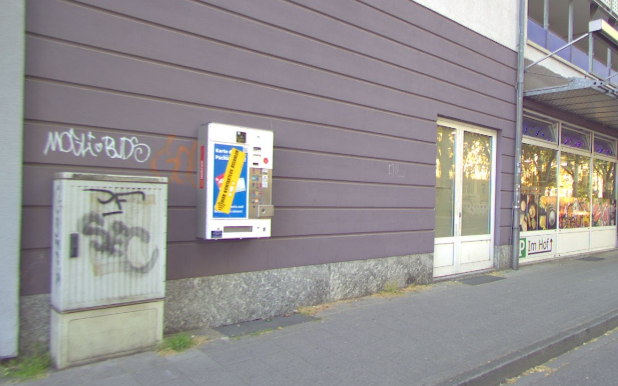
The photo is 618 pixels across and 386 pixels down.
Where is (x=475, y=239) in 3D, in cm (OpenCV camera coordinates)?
(284, 77, 771)

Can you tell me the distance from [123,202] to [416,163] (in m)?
4.05

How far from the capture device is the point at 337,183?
5.60 metres

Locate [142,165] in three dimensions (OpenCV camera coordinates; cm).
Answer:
(-144, -23, 422)

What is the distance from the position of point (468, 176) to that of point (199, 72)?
16.1 feet

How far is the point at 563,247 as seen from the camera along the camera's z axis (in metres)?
9.93

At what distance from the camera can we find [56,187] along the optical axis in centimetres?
376

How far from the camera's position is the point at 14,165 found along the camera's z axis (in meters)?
3.57

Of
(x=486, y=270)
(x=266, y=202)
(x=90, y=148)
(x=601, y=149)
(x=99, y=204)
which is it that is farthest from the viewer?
(x=601, y=149)

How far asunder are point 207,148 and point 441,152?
13.4 feet

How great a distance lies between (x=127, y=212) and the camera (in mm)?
3806

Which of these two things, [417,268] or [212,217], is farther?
[417,268]

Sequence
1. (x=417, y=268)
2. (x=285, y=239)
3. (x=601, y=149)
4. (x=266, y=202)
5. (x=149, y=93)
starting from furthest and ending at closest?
(x=601, y=149) → (x=417, y=268) → (x=285, y=239) → (x=266, y=202) → (x=149, y=93)

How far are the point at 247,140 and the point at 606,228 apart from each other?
437 inches

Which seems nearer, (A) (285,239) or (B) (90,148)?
(B) (90,148)

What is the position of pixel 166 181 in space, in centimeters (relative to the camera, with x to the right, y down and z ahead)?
(-121, -10, 414)

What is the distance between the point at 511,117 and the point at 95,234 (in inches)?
281

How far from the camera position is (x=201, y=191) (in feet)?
14.8

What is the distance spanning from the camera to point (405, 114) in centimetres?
635

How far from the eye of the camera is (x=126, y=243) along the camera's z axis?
12.5 feet

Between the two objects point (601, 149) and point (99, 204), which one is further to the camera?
point (601, 149)

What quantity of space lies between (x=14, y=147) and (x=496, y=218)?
281 inches

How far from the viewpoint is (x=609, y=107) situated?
9334 millimetres
